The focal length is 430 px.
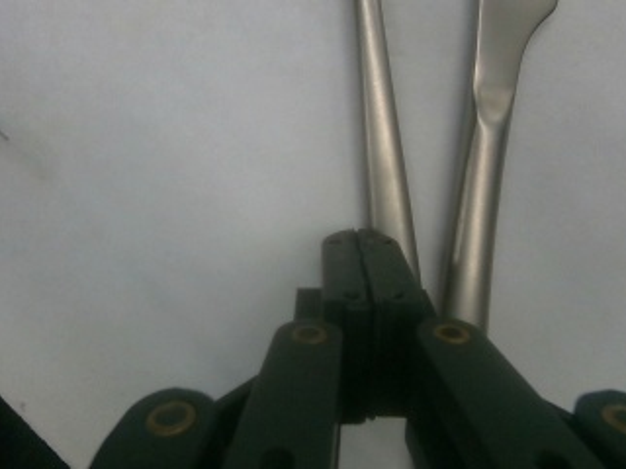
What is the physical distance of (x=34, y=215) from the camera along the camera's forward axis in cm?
10.9

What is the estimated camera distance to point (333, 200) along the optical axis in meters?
0.112

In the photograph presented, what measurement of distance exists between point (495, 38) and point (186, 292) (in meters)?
0.105

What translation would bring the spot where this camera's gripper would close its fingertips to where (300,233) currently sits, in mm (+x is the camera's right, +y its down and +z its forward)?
(-14, -7, 0)

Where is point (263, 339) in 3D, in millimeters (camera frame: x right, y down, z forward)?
(-13, 28, 114)

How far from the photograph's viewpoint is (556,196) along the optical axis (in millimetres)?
114

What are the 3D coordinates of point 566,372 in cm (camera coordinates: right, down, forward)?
(7.1, 3.9, 11.7)

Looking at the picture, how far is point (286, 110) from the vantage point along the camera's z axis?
0.361 ft

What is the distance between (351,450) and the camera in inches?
4.46

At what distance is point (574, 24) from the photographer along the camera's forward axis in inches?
4.37

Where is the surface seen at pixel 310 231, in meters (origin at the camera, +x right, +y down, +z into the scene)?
(-0.001, -0.001, 0.112)

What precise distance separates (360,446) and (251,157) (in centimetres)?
8.2

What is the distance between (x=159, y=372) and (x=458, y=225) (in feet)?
0.291

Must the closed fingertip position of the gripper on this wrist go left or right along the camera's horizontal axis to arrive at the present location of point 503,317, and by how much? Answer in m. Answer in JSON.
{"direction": "right", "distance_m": 0.042}

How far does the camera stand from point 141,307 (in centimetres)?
11.2

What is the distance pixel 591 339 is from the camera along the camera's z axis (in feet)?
0.383

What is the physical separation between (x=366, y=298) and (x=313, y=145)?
0.050 m

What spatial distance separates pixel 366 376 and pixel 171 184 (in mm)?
69

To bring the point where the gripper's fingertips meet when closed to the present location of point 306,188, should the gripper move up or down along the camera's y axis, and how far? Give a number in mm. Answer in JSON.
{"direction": "up", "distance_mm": 19}

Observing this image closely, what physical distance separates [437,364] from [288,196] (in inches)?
2.48

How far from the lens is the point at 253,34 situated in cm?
10.9

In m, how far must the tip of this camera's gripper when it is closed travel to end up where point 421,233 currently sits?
0.020
